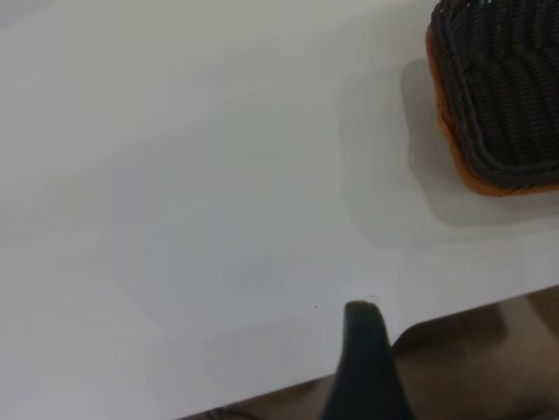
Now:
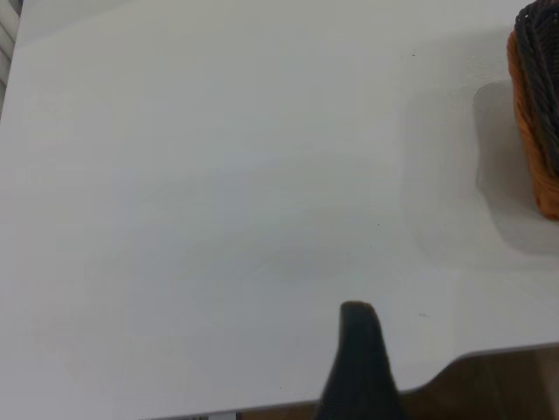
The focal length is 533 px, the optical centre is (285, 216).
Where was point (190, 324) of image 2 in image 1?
[170, 332]
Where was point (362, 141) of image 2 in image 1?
[301, 134]
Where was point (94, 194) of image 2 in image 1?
[54, 219]
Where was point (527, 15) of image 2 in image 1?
[441, 10]
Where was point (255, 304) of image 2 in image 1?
[225, 306]
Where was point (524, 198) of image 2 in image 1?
[450, 174]
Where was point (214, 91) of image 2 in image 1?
[152, 96]
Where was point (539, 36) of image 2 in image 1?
[454, 29]
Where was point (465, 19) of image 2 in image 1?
out of view
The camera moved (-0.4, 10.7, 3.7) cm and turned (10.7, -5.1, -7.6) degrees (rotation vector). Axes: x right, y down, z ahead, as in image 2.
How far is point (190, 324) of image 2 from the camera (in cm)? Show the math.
Same point in image 1: (170, 332)
Lens distortion: small
Corrected for the turn = (170, 332) rotated by (-10.7, 5.1, 7.6) degrees = (192, 425)
Disparity in y = 425 - 324 = 101 px
Pixels from centre = 425 - 216 = 209 px
Depth = (focal length × move down - pixels from centre × move ahead) / disparity = (533 × 10.7 - 209 × 3.7) / 101 = (5703.1 - 773.3) / 101 = 4929.8 / 101 = 48.8 cm
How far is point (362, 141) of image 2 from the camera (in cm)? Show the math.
Same point in image 1: (301, 134)
Lens distortion: small
Corrected for the turn = (301, 134) rotated by (-10.7, 5.1, 7.6) degrees = (352, 240)
Disparity in y = 240 - 141 = 99 px
Pixels from centre = 240 - 216 = 24 px
Depth = (focal length × move down - pixels from centre × move ahead) / disparity = (533 × 10.7 - 24 × 3.7) / 99 = (5703.1 - 88.8) / 99 = 5614.3 / 99 = 56.7 cm
